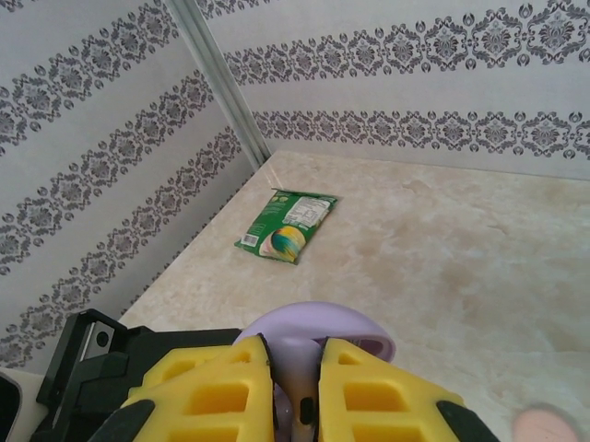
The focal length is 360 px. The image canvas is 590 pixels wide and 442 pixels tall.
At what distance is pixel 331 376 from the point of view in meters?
0.07

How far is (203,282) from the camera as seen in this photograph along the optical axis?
0.63m

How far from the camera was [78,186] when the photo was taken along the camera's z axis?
60.2cm

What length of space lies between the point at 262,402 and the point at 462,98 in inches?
21.61

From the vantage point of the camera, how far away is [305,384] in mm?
96

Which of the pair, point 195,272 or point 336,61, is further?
point 195,272

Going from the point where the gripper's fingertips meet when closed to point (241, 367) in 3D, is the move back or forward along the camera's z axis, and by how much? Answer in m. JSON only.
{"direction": "back", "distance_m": 0.018}

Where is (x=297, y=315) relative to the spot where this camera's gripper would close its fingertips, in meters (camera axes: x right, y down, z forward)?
(0.000, -0.010, 0.007)

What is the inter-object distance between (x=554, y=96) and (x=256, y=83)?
50.7 cm

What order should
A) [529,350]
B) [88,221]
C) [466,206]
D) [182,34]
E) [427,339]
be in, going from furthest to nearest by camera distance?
[182,34], [88,221], [466,206], [427,339], [529,350]

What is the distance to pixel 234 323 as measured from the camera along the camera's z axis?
0.54m

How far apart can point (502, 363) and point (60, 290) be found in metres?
0.66

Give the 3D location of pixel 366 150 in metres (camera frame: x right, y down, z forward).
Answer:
(0.136, -0.142, 0.690)

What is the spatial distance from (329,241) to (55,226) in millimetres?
447

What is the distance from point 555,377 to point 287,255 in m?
0.36

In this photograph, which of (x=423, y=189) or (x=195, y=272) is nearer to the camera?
(x=423, y=189)

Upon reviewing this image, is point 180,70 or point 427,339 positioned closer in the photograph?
point 427,339

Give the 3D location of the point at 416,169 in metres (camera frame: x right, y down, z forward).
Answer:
(0.210, -0.096, 0.630)

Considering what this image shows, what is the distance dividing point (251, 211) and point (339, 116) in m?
0.25

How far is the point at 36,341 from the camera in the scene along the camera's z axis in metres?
0.60

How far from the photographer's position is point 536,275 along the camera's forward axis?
0.42 metres

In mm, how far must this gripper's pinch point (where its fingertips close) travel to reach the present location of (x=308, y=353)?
4

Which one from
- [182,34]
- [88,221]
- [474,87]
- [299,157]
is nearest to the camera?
[474,87]

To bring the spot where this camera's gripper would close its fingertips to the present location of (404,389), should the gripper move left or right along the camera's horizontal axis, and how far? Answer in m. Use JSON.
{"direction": "right", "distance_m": 0.020}

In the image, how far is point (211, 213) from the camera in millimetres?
821

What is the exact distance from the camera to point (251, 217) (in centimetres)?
70.8

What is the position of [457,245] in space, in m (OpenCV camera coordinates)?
(0.221, 0.028, 0.492)
